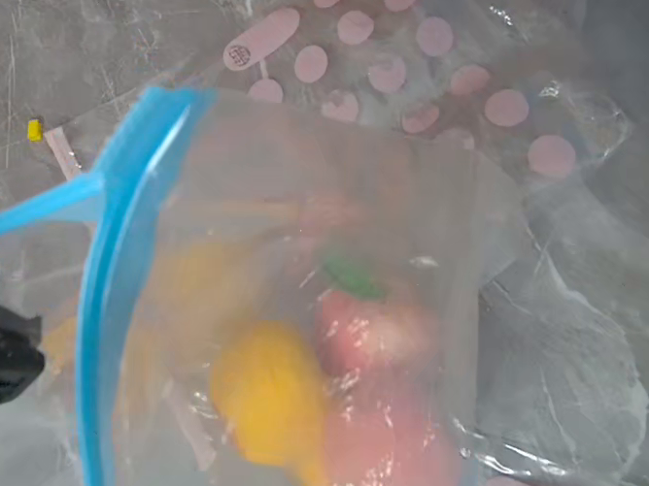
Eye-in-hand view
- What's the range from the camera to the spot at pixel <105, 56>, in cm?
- 50.9 cm
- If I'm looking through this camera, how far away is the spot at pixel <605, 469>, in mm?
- 404 mm
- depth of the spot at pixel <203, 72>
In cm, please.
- 49.6 cm
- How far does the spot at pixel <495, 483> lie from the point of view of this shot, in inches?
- 16.0 in
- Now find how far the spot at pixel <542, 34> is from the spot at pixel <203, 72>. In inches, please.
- 9.6 in
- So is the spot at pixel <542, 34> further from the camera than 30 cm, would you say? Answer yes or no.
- Yes
